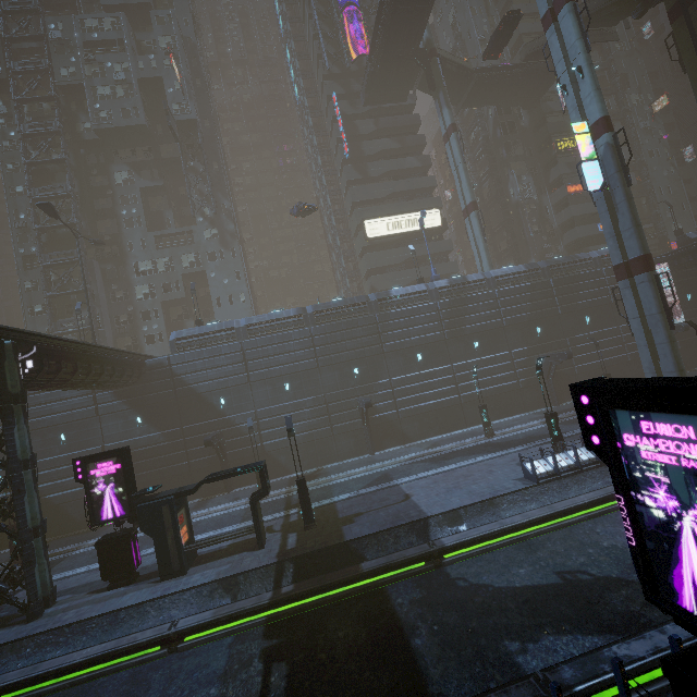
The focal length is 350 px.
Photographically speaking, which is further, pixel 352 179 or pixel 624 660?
pixel 352 179

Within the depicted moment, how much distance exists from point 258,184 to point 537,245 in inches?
2139

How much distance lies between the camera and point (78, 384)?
21.1m

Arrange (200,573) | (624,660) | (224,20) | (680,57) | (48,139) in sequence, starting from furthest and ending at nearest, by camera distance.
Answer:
(224,20) → (48,139) → (680,57) → (200,573) → (624,660)

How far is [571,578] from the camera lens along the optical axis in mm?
11461

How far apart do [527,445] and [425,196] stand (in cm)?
3696

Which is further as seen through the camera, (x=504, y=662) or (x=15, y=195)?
(x=15, y=195)

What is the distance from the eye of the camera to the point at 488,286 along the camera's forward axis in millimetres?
33812

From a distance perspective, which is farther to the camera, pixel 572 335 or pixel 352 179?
pixel 352 179

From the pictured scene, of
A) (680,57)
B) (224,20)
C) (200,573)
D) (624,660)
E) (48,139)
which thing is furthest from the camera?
(224,20)

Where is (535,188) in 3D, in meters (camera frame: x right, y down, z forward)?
(25.71, -21.96, 47.97)

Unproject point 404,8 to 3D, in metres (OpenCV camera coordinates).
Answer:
(5.56, -33.72, 34.53)

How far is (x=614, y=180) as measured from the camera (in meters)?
21.6

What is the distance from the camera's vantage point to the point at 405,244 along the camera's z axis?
46625 mm

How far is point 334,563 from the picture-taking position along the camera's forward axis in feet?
48.4

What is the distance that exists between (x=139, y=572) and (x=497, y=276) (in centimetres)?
3507

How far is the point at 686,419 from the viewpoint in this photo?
409 cm

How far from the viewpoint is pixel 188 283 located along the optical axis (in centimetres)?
4647

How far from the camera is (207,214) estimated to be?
147 feet

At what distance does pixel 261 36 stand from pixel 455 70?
55942 millimetres

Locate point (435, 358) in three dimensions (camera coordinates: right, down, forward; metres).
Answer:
(7.98, 0.95, 32.12)

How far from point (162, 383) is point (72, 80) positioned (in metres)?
40.7

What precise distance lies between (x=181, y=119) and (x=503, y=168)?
4282 cm
